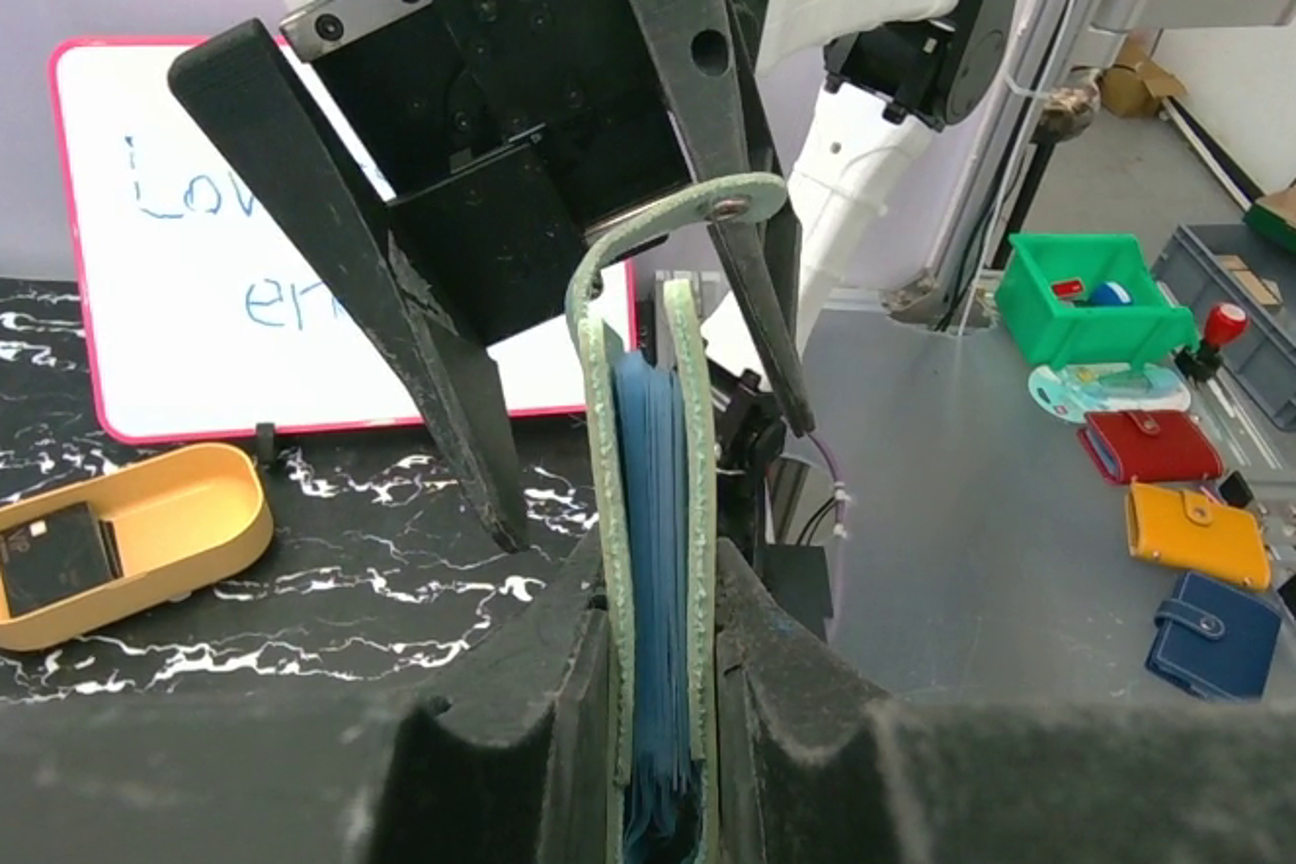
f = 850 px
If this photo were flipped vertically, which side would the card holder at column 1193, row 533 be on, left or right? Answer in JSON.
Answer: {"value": "right"}
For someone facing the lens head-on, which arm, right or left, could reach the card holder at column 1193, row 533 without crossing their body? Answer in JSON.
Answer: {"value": "left"}
